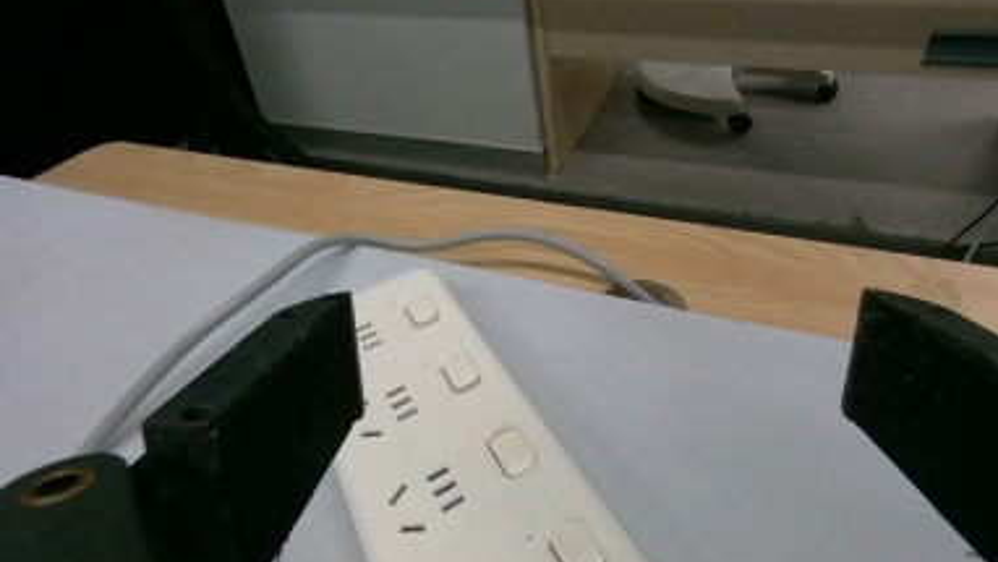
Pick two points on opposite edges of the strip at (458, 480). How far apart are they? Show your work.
Physical size ~ 7.0 cm
Edge pixels: (365, 549), (542, 419)
Size in the image = sqrt((542 - 365)**2 + (549 - 419)**2) = 220 px
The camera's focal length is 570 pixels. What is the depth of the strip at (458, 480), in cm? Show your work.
Depth = focal length * physical size / size in the image = 570 * 7.0 / 220 = 18.1 cm
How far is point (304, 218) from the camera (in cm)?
41.1
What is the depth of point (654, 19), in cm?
124.5
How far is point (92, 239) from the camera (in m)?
0.38
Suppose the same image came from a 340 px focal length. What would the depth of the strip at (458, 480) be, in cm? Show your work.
Depth = focal length * physical size / size in the image = 340 * 7.0 / 220 = 10.8 cm
